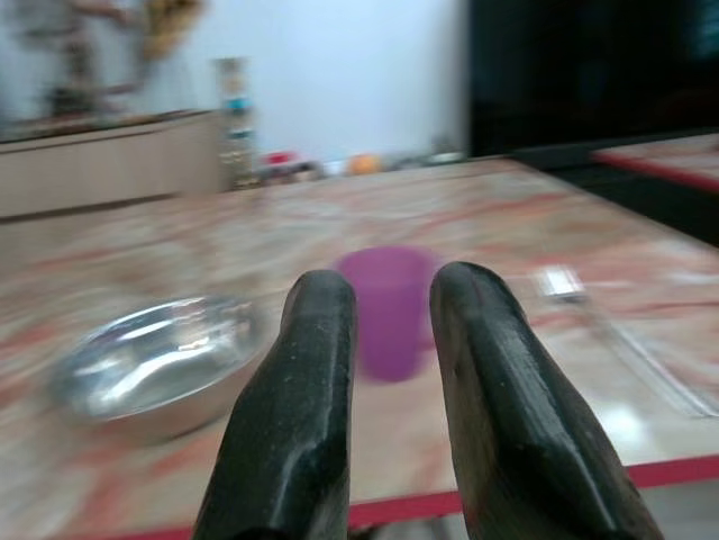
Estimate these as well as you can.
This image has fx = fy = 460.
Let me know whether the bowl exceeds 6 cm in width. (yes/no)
Yes
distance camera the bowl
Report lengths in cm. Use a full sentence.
Seen from the camera, the bowl lies at a depth of 33.3 cm.
